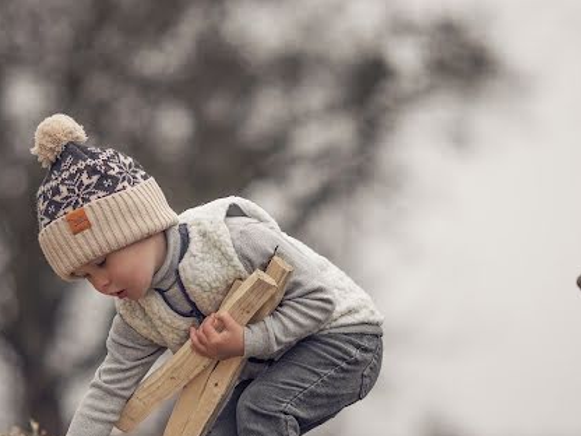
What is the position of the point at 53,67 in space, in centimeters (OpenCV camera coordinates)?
(-240, -152, 1405)

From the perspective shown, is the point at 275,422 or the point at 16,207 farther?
the point at 16,207

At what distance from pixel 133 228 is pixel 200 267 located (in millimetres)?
324

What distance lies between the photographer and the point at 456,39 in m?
14.5

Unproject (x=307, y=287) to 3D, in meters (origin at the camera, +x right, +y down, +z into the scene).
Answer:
(0.06, 0.26, 5.15)

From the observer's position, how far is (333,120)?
14.8 metres

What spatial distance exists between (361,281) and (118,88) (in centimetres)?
318

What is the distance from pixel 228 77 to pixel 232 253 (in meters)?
9.83

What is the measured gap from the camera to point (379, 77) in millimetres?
14735

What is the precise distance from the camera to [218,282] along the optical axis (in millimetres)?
5062

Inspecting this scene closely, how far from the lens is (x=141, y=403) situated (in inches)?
206

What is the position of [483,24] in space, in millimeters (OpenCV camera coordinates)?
(1974, -1975, 14458)

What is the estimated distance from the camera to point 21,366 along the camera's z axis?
13.8 meters

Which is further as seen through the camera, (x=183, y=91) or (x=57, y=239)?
(x=183, y=91)

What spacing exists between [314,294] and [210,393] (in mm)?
536

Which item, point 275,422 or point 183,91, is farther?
point 183,91

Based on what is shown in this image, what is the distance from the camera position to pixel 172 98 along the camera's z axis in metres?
14.7

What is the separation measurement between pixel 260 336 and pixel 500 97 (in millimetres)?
9784

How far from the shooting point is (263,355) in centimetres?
507

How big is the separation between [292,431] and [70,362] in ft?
30.0

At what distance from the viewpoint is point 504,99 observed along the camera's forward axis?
14.3 meters
